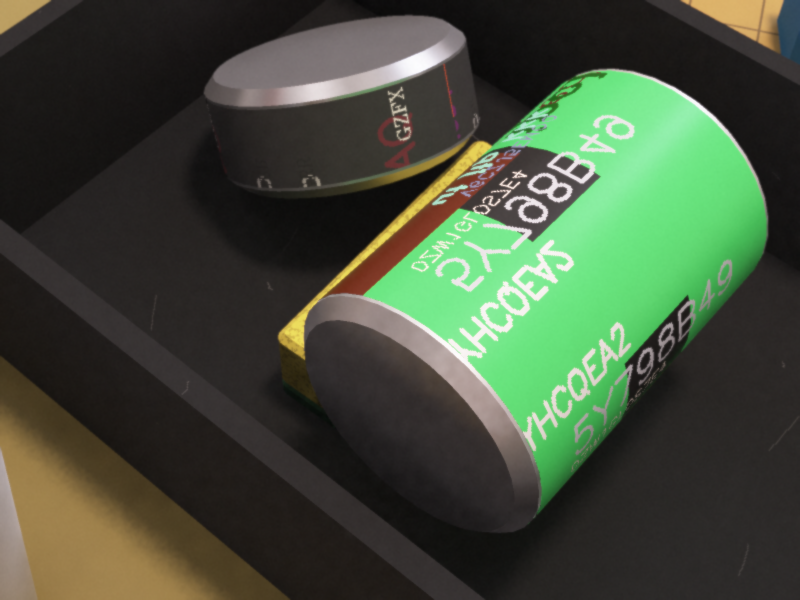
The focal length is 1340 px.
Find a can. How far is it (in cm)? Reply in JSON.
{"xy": [343, 106], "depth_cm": 38.9}
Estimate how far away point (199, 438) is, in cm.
33.6
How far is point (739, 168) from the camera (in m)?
0.340
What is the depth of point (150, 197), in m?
0.454
